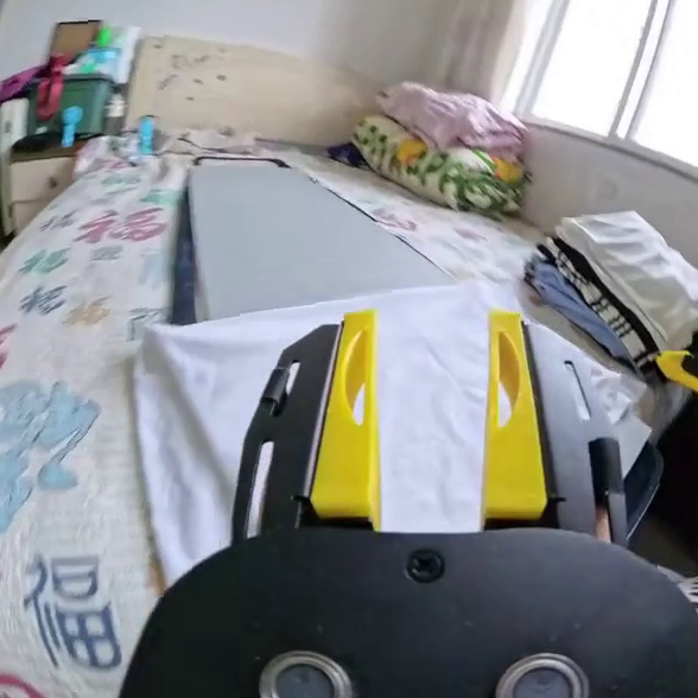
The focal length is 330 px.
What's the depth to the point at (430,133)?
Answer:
The depth is 189.7 cm.
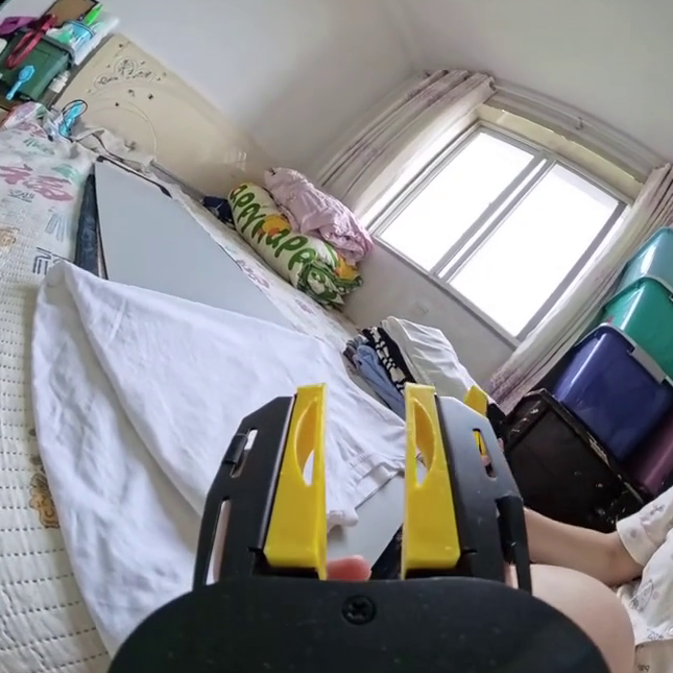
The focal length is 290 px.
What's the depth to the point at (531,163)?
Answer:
The depth is 255.6 cm.
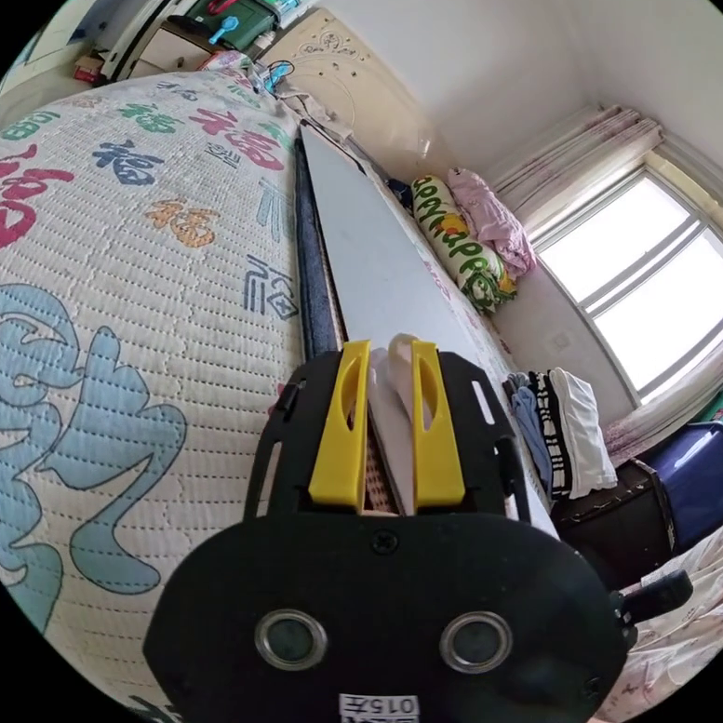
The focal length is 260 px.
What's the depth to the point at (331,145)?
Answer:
The depth is 134.5 cm.
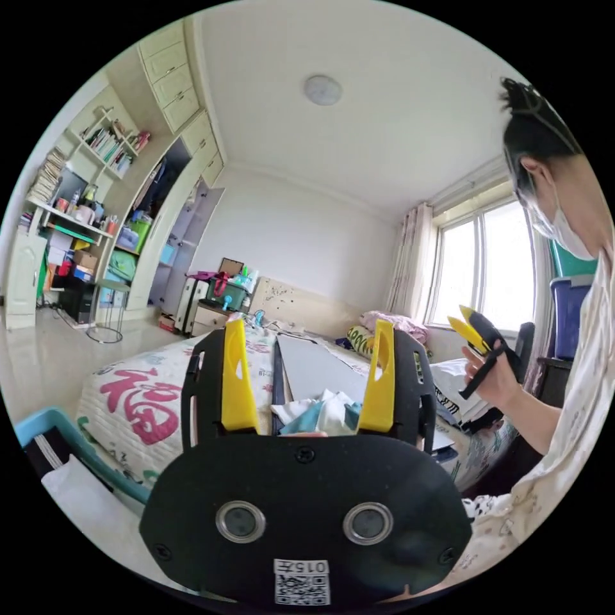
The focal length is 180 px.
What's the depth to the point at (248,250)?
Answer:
The depth is 365.3 cm.
